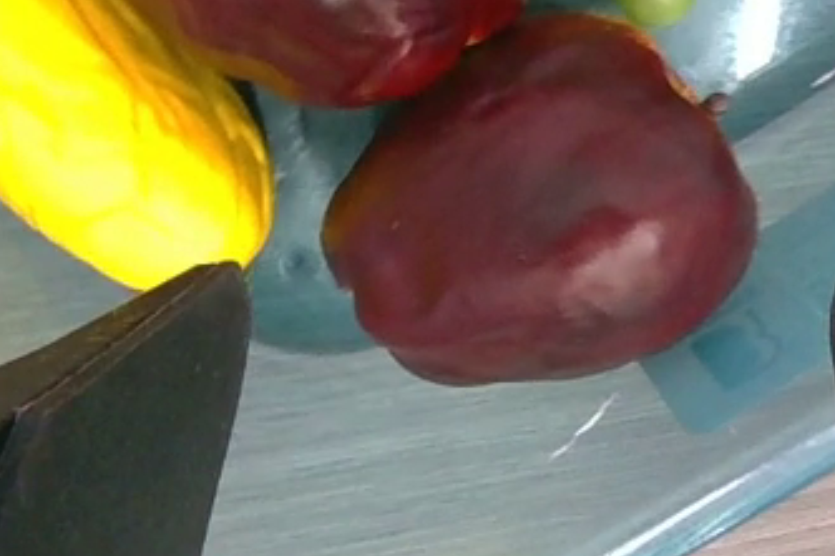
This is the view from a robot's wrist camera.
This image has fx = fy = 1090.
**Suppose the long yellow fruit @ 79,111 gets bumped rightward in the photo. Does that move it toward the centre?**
yes

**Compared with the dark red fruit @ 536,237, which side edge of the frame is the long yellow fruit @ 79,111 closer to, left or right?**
left

